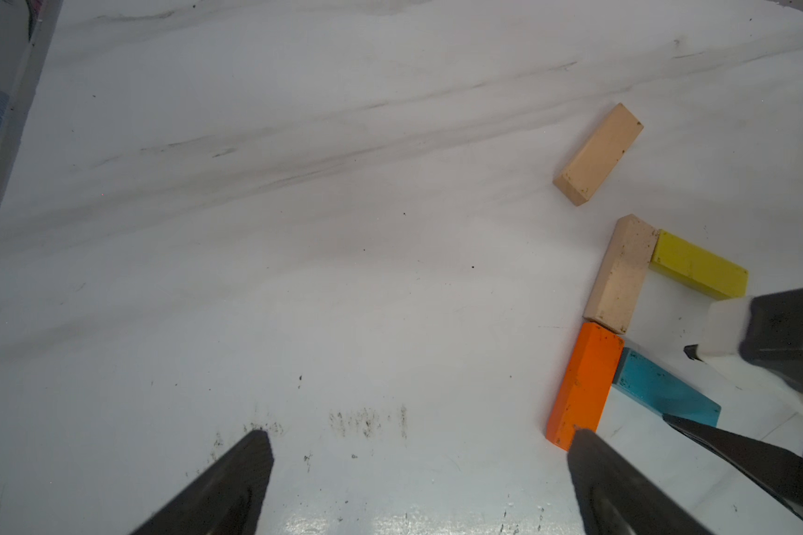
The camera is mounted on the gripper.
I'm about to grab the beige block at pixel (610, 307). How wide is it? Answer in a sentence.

The span of the beige block at pixel (610, 307) from edge to edge is 34 millimeters.

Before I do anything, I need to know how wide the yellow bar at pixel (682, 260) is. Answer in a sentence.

The breadth of the yellow bar at pixel (682, 260) is about 32 millimeters.

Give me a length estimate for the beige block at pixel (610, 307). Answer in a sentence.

The span of the beige block at pixel (610, 307) along its longest direction is 88 millimeters.

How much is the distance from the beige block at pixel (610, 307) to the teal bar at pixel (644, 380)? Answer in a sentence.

Taking depth into account, the beige block at pixel (610, 307) and the teal bar at pixel (644, 380) are 57 millimeters apart.

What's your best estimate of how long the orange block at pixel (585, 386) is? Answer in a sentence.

The real-world length of the orange block at pixel (585, 386) comes to approximately 87 millimeters.

